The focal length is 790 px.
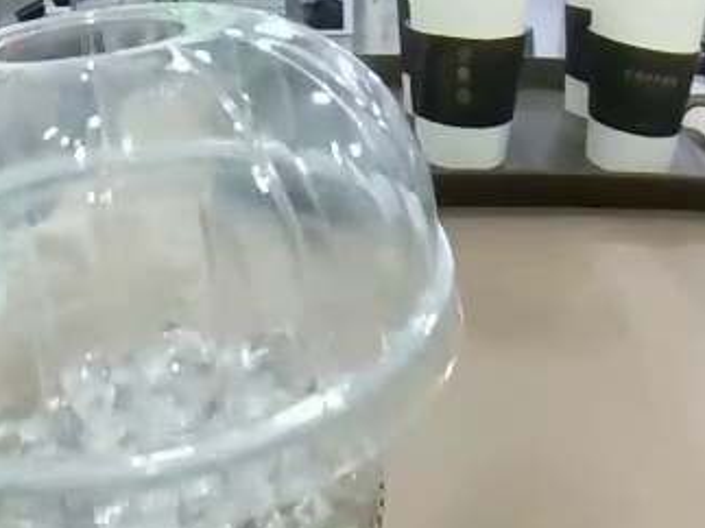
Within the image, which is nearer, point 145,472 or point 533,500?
point 145,472

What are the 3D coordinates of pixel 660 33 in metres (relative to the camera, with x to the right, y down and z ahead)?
(0.194, -0.146, 0.458)

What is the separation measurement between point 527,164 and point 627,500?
1.030 ft

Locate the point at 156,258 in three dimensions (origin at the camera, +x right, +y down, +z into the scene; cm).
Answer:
(-2.0, -0.1, 7.9)

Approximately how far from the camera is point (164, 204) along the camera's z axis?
0.263ft

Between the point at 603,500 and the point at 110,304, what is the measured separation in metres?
0.23

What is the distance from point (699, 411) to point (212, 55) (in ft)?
0.94

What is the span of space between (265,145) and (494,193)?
394mm

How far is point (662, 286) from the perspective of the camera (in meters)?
0.40

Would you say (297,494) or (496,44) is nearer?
(297,494)

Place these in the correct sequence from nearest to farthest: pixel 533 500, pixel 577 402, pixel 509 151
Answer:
pixel 533 500 < pixel 577 402 < pixel 509 151

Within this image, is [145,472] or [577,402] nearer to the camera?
[145,472]

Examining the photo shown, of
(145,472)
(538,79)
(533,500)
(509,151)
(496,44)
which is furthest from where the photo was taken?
(538,79)

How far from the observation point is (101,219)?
0.08m

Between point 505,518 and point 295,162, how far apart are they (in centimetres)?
20.5

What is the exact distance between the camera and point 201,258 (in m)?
0.08

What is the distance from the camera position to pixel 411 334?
9.2 cm

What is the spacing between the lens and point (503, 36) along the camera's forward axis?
460mm

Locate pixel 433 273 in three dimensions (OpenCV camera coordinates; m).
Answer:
(0.010, 0.001, 0.097)

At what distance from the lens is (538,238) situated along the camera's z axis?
0.45 metres

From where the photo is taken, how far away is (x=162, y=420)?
7.7 centimetres

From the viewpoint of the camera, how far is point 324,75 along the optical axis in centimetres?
9.5

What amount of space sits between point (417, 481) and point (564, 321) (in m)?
0.13
